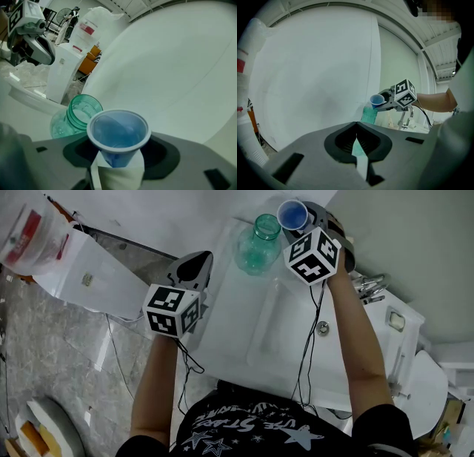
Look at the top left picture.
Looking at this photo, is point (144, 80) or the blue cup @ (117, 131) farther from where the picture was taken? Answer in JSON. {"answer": "point (144, 80)"}
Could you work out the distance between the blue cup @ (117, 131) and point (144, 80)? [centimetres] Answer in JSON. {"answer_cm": 17.6}
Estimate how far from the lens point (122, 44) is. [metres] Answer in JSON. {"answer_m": 0.743}
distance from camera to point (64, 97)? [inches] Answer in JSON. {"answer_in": 40.2}
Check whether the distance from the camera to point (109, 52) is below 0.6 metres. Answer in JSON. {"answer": false}
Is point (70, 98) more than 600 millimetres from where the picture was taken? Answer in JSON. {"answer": true}
